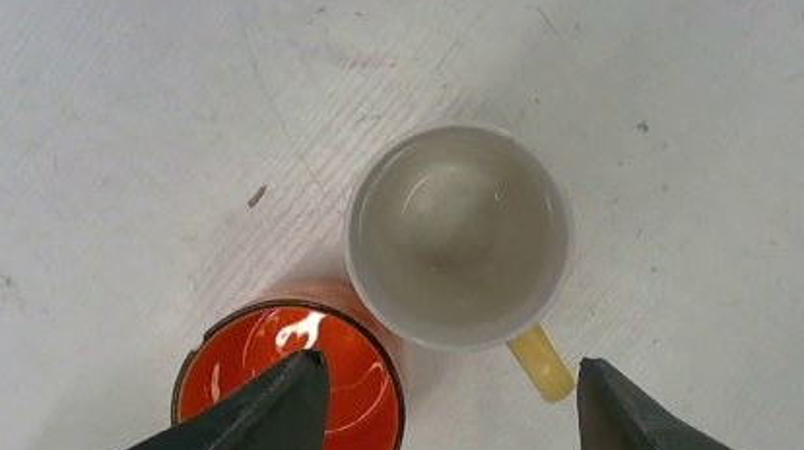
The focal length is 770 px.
**gripper to the orange mug: go left or go right?**
For the orange mug, it's left.

**How far must I push the gripper forward so the fingertips line up with the orange mug?**
Approximately 8.9 centimetres.

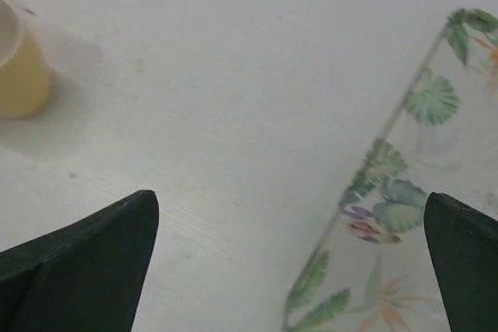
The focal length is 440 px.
**gripper to the leaf-print tray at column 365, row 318: go left or go right?**
For the leaf-print tray, it's right.

**How far must I push the gripper forward so the fingertips line up with the leaf-print tray?**
Approximately 5.7 centimetres.

